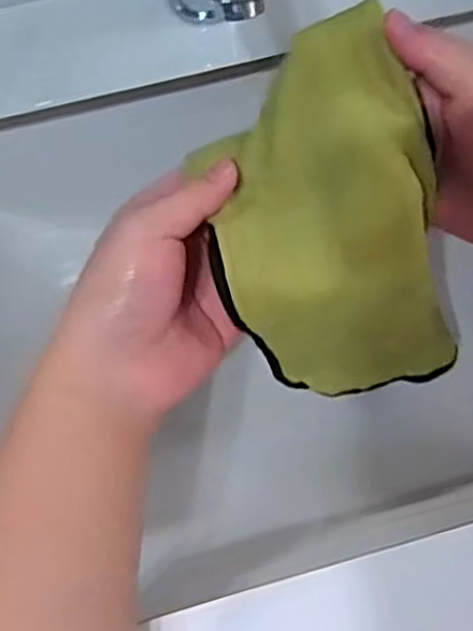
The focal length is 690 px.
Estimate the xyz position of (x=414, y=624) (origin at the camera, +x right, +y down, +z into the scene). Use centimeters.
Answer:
(8.1, 14.0, 32.0)

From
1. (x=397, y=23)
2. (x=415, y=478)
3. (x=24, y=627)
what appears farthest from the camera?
(x=415, y=478)

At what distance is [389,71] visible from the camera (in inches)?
13.03

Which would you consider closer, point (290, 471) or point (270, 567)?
point (270, 567)

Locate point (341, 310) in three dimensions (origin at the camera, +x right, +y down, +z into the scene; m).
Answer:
(0.053, -0.003, 0.349)

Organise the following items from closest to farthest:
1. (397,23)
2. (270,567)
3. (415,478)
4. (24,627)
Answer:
1. (24,627)
2. (397,23)
3. (270,567)
4. (415,478)

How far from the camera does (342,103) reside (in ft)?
1.050

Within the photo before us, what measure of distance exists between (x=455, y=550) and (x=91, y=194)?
1.153 feet

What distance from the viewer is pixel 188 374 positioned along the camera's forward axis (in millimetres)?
342

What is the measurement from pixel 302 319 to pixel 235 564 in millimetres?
146

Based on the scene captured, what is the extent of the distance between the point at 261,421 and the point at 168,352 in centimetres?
17.2

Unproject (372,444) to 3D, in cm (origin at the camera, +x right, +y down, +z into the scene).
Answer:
(9.1, 8.6, 46.4)

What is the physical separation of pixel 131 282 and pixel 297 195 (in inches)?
3.45

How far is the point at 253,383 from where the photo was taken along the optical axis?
1.666 ft

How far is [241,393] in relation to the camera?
50.3 centimetres

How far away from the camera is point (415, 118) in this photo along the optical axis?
1.093 feet

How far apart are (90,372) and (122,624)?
107 millimetres

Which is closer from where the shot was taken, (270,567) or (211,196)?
(211,196)

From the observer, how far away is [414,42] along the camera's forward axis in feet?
1.036

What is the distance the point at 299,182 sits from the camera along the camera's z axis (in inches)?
12.85

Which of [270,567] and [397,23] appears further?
[270,567]

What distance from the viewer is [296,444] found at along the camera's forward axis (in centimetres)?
46.8

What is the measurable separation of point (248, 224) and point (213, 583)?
194mm
